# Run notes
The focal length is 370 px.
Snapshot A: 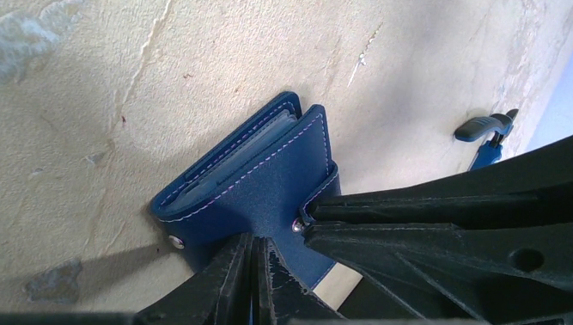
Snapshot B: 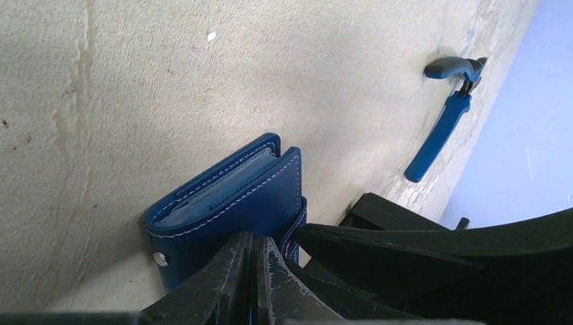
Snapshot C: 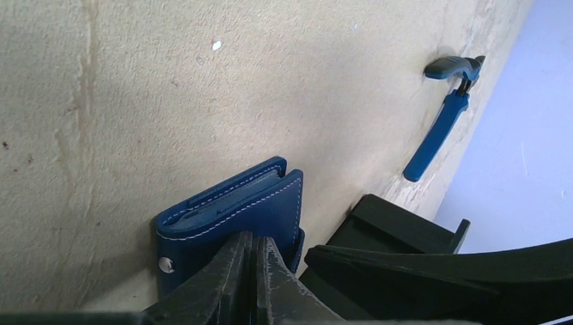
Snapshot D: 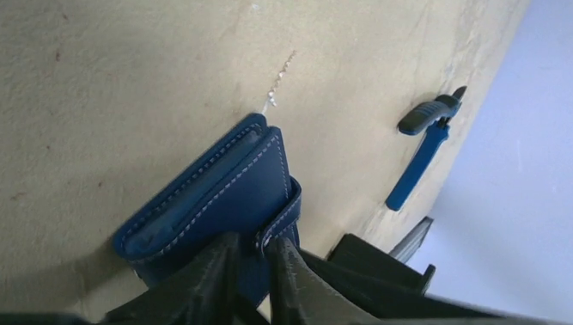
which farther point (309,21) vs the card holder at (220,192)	point (309,21)
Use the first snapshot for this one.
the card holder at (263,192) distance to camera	14.3 centimeters
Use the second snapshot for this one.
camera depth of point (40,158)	9.4 centimeters
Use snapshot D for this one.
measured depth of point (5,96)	7.9 centimeters
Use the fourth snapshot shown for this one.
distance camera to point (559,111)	64.8 centimeters
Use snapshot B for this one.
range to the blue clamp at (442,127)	39.6 centimeters
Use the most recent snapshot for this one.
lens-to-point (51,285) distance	10.8 centimeters
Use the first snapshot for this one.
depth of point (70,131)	9.7 centimeters
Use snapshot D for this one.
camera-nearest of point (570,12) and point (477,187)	point (570,12)
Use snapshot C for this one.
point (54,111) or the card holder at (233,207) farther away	the card holder at (233,207)
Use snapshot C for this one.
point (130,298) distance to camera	13.1 centimeters
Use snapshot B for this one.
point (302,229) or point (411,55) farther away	point (411,55)
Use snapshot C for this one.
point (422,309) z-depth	15.9 centimeters
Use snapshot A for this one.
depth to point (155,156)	12.0 centimeters
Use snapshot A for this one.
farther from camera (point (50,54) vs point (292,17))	point (292,17)
